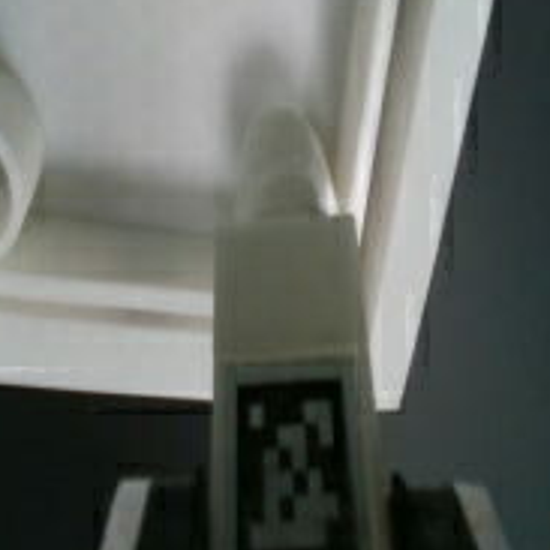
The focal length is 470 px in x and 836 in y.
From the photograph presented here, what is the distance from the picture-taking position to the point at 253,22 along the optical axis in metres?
0.176

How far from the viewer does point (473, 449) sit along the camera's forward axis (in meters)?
0.261

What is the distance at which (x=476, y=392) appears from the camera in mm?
248

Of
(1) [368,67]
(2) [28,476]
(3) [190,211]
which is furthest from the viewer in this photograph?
(2) [28,476]

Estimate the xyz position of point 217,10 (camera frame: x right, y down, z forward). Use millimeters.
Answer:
(-21, -55, 174)

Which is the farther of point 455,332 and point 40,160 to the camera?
point 455,332

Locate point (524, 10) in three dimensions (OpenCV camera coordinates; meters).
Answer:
(0.097, -0.058, 0.187)

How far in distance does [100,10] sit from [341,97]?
0.302 feet

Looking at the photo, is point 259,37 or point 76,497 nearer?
point 259,37

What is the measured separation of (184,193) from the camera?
19.5 cm

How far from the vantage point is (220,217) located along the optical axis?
0.654 ft

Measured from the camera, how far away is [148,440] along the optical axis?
23.5cm

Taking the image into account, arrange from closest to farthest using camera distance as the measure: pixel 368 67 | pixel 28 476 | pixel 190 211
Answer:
1. pixel 368 67
2. pixel 190 211
3. pixel 28 476

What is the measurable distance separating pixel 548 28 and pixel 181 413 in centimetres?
18.4

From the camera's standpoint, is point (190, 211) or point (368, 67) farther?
point (190, 211)

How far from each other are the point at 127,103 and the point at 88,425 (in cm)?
9.6

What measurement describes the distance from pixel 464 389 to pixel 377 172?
0.099m

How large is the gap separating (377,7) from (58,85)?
0.385 feet

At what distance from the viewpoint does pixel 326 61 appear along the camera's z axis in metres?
0.183

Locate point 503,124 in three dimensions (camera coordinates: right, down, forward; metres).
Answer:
(0.096, -0.036, 0.202)

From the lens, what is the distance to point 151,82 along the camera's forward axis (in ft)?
0.591

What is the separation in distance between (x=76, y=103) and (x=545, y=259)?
0.691 feet

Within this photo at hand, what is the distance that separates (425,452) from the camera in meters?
0.257
